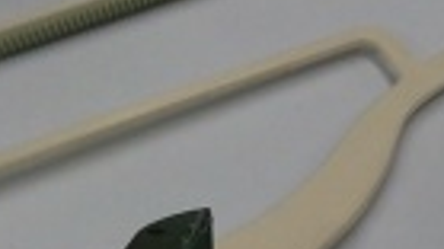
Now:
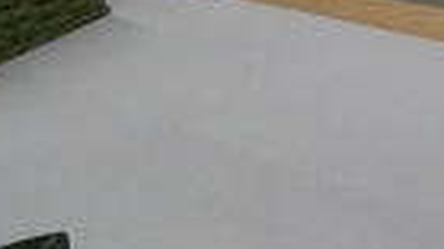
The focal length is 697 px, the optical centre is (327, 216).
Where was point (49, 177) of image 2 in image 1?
out of view
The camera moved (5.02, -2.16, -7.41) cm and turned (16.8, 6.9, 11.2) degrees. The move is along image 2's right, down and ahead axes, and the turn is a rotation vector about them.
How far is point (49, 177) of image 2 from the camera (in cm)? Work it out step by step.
Same point in image 1: out of view, so can't triangulate
Estimated depth ≈ 37.6 cm
